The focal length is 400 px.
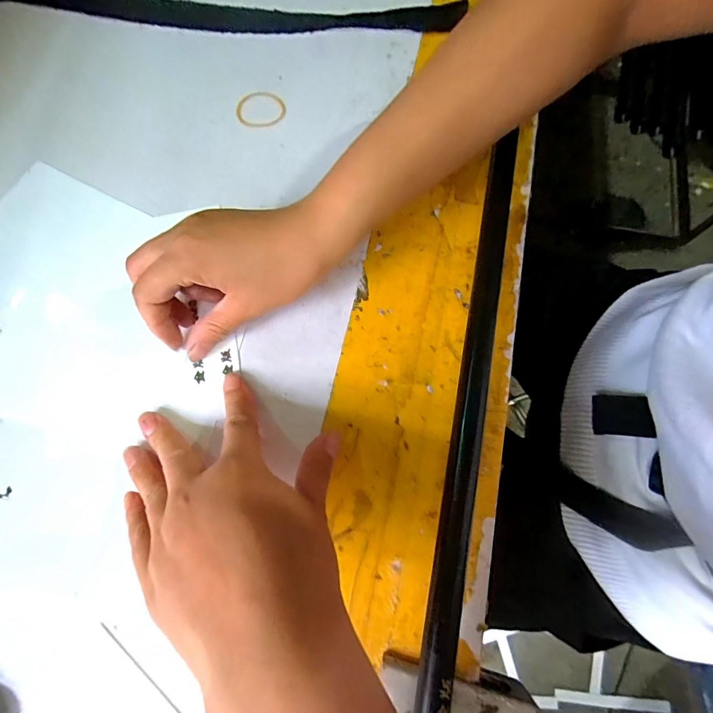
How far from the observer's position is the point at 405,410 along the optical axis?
0.844 ft

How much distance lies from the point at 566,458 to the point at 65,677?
0.39 meters

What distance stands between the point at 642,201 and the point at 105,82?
127.3 cm

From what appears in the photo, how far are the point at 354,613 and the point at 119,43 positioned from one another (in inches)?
19.54

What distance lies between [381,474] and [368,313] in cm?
10.8

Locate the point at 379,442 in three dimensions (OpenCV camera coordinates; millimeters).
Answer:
(15, 54, 252)

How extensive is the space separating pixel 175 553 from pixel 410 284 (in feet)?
0.69

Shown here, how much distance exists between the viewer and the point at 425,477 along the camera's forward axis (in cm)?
24.5

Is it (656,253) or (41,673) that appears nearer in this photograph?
(41,673)

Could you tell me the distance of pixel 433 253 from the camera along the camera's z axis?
29.1 centimetres

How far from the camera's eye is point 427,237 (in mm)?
297

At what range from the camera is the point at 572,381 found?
381 millimetres

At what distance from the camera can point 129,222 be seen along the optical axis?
0.30 meters

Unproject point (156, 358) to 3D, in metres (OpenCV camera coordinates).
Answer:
(-0.135, 0.002, 0.269)

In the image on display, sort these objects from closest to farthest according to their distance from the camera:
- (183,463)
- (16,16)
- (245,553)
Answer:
1. (245,553)
2. (183,463)
3. (16,16)

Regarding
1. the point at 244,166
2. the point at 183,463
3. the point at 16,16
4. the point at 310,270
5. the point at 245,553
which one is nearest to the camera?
the point at 245,553

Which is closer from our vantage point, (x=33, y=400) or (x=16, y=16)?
(x=33, y=400)

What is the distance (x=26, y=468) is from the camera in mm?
251

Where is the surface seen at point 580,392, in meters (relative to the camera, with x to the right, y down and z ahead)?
(0.204, 0.033, 0.365)

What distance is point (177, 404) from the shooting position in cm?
26.1

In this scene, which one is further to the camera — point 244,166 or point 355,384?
point 244,166

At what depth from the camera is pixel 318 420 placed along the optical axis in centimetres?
25.6

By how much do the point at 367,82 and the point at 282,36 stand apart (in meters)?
0.09
